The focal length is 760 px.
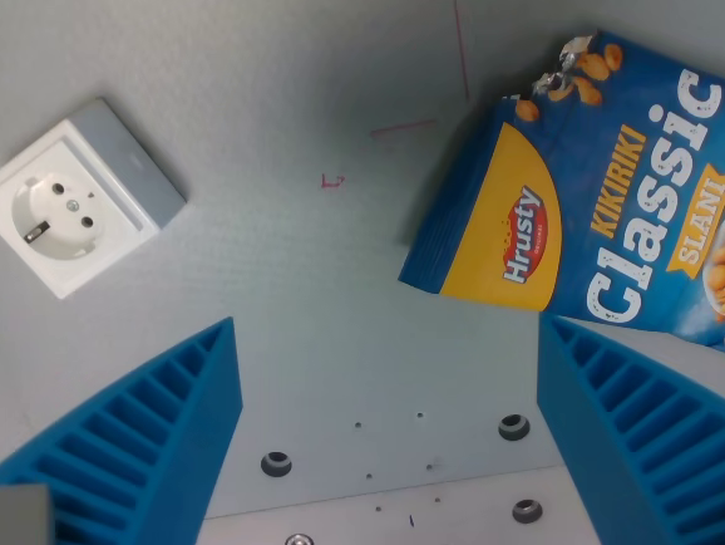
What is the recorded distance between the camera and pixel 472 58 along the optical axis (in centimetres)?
30.0

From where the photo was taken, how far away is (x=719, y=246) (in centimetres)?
30.5

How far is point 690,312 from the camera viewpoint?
0.321 metres

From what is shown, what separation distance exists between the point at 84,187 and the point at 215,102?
0.199ft

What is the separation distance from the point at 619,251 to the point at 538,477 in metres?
0.133

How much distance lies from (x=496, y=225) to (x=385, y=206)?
0.159ft

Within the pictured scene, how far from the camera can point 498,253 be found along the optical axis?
31.0cm

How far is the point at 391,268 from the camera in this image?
1.102 ft

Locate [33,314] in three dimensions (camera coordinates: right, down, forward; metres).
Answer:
(-0.145, 0.019, 0.340)

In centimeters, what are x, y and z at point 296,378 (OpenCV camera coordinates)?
(-3.1, 5.0, 35.8)

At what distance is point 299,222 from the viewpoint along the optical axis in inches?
12.86

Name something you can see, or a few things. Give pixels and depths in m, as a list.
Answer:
- blue peanut bag [615,196]: 0.302 m
- white wall socket [75,202]: 0.294 m

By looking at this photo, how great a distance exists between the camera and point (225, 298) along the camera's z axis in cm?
34.0

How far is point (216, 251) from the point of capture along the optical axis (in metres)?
0.331

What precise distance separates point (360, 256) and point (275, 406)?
0.087 metres
